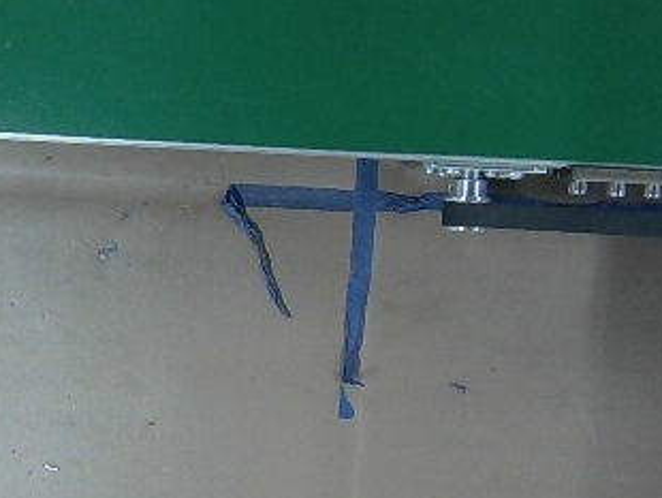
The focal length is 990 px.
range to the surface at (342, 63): 39.1 centimetres
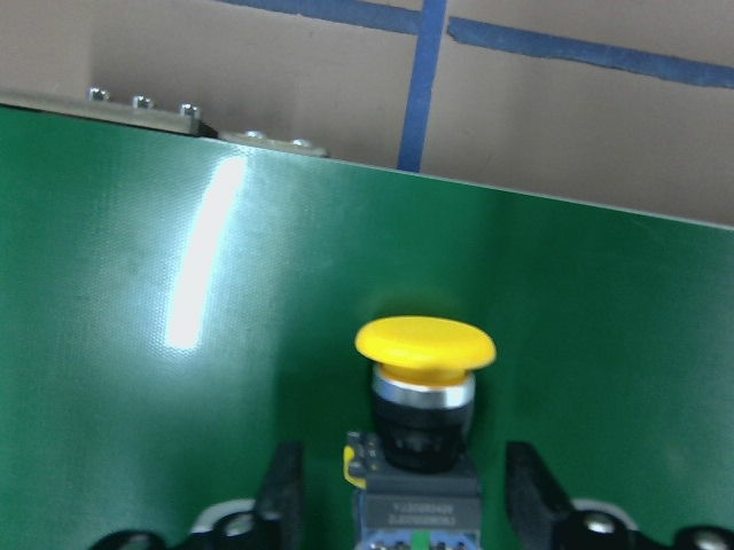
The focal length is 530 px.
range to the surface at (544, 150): 23.5 centimetres
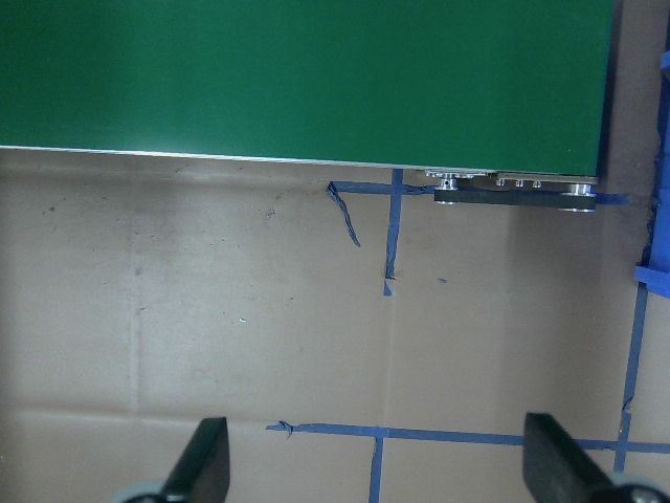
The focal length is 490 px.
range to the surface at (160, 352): 48.4 centimetres
